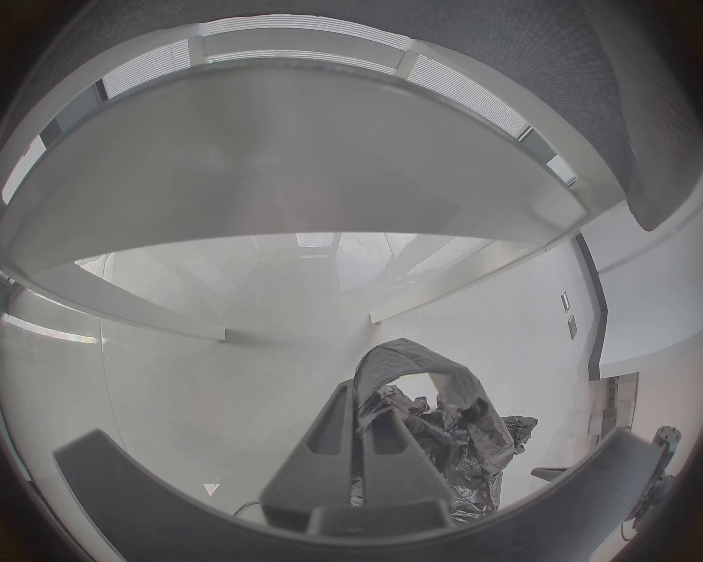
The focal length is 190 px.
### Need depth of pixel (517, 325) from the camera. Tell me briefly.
I'd say 54.0 cm.

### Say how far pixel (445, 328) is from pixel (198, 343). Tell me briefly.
About 56.7 cm, straight-line.

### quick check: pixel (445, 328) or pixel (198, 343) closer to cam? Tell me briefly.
Pixel (198, 343) is in front.

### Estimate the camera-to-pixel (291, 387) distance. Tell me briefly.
Depth: 33.0 cm.

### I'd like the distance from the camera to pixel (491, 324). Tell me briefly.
The camera is 50.4 cm from pixel (491, 324).

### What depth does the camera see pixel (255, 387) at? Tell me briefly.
31.1 cm, roughly.

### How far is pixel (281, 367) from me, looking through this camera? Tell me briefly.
It's roughly 33.7 cm from the lens.

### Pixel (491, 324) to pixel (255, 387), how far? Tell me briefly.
That's roughly 65.1 cm.

